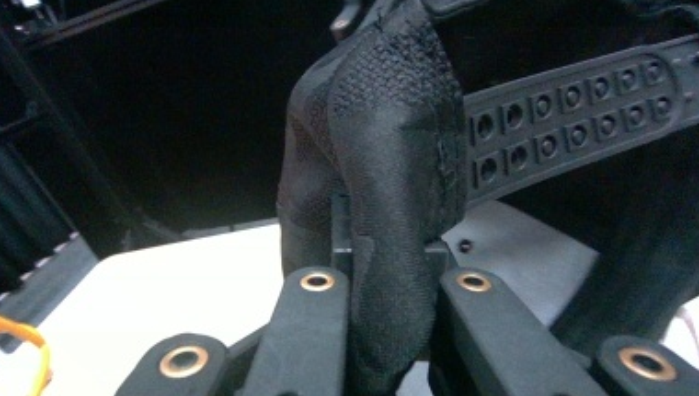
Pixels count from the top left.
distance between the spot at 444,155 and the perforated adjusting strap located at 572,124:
42 mm
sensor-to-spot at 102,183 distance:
1207 mm
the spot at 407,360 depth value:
68 mm
